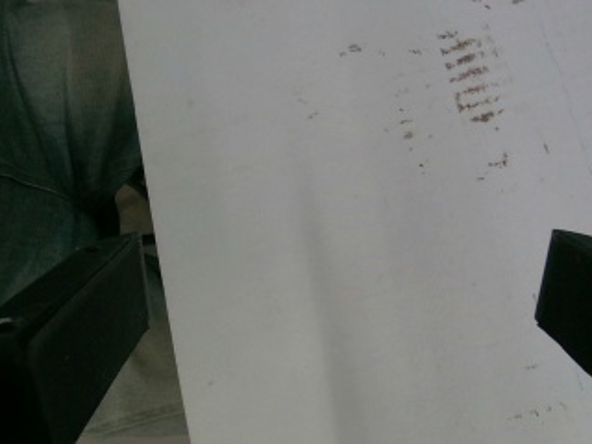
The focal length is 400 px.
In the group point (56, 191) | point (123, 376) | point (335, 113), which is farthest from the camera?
point (56, 191)

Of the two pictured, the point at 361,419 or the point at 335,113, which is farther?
the point at 335,113

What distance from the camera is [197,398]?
25.8cm

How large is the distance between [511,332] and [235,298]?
0.592 ft

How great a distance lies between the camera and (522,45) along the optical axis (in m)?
0.283

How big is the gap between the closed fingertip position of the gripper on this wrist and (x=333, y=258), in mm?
156

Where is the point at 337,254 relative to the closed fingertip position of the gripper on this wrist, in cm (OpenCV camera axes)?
(1.6, 1.5, 15.5)

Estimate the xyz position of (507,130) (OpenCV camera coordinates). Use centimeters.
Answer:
(14.7, -6.4, 27.5)

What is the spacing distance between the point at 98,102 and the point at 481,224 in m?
0.388

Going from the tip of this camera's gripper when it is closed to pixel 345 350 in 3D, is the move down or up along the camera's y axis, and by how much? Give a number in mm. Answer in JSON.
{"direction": "down", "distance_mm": 76}

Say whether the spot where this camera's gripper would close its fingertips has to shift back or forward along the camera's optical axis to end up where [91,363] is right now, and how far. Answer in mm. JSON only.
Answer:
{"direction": "back", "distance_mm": 41}

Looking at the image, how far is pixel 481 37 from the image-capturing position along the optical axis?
285 mm

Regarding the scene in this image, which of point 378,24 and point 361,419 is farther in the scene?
point 378,24

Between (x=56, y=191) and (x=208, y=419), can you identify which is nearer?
(x=208, y=419)

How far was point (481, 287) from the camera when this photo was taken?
26.1 cm

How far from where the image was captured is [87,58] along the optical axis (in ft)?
1.348

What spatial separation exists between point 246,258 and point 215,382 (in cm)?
8.2

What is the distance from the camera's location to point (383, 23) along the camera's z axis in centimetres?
28.9

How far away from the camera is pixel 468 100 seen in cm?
27.9

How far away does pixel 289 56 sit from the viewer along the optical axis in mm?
288

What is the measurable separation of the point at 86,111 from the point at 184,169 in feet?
0.713

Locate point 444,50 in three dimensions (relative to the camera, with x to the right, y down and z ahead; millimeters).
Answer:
(107, -123, 284)

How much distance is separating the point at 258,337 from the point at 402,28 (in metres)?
0.239

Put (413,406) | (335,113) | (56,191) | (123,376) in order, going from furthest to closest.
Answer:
(56,191) → (123,376) → (335,113) → (413,406)

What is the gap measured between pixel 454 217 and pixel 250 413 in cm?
18.4

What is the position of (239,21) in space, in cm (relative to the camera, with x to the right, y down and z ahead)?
(-4.1, -14.7, 29.3)

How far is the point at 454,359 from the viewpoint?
25.5cm
